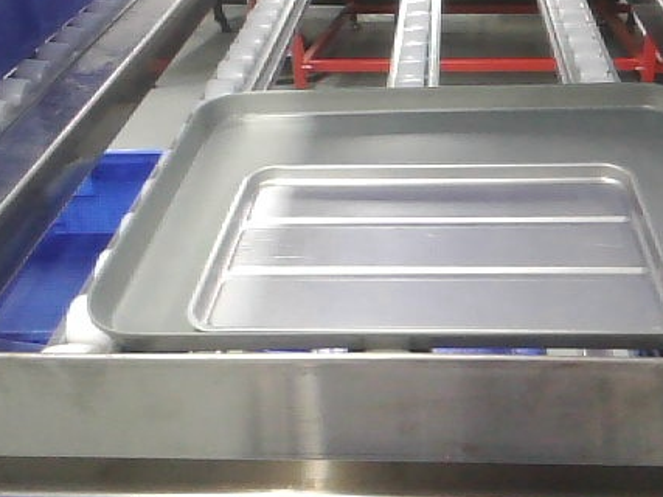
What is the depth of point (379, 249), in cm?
41.3
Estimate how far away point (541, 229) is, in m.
0.426
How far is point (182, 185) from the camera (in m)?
0.476
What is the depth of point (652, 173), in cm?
47.5
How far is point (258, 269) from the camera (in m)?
0.402
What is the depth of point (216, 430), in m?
0.348
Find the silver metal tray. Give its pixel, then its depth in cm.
(325, 216), 44.0 cm
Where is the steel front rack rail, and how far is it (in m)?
(576, 430), 0.343 m
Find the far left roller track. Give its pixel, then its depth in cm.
(11, 90), 59.9 cm
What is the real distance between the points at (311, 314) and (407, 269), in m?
0.059
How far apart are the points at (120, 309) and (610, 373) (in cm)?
23.9
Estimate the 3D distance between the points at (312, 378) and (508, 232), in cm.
14.5
